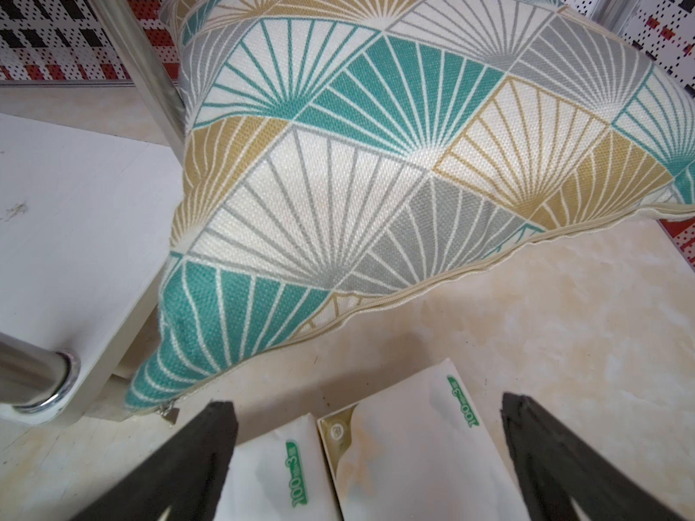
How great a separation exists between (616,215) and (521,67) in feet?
0.418

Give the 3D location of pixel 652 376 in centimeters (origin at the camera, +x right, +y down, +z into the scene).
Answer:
(24.7, 8.8, 21.9)

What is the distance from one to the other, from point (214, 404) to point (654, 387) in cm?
31.4

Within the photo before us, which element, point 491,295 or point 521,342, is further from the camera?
point 491,295

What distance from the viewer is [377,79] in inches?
5.96

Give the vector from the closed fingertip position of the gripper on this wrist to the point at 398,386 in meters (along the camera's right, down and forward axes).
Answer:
(0.023, 0.021, 0.078)

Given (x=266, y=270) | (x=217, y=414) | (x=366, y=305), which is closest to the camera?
(x=217, y=414)

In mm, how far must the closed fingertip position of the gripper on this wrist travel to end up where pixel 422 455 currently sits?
80

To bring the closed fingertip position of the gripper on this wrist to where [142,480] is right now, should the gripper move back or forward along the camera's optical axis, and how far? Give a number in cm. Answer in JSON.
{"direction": "back", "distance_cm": 2.7}

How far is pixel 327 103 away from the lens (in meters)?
0.147

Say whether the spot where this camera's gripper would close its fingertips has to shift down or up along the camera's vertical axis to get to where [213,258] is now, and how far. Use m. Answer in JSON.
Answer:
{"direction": "up", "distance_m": 0.050}

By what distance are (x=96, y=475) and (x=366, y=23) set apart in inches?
12.31

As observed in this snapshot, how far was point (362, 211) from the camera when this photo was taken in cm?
14.4

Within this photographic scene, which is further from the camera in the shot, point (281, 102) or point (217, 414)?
point (281, 102)

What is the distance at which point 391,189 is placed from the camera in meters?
0.145

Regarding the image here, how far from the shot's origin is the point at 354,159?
0.143 meters

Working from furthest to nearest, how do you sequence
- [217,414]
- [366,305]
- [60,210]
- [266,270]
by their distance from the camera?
[60,210] > [366,305] > [266,270] > [217,414]

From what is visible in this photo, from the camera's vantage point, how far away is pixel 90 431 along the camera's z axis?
0.219 meters

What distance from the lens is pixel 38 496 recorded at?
20.1 cm

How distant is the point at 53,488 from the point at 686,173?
0.469m

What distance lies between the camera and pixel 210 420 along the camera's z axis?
0.091m

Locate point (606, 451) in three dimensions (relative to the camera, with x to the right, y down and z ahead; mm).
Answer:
(184, 127, 196)

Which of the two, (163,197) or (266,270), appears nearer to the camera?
(266,270)

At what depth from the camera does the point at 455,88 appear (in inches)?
6.06

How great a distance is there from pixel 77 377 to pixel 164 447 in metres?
0.144

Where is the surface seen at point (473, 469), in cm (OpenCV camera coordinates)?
(6.6, 10.1, 14.8)

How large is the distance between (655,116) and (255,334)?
0.889 ft
